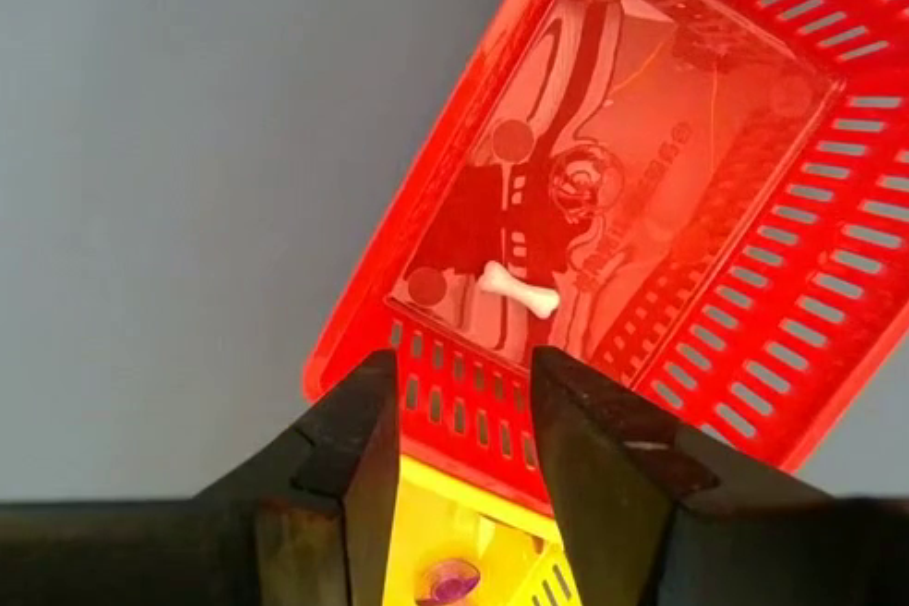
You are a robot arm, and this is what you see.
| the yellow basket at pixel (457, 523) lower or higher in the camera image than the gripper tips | lower |
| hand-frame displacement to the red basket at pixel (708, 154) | right: 80 mm, up: 30 mm and forward: 83 mm |
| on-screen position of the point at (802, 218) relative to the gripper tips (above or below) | above |
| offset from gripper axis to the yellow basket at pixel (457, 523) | right: 8 mm and down: 93 mm |
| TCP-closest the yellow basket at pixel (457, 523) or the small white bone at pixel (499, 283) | the small white bone |
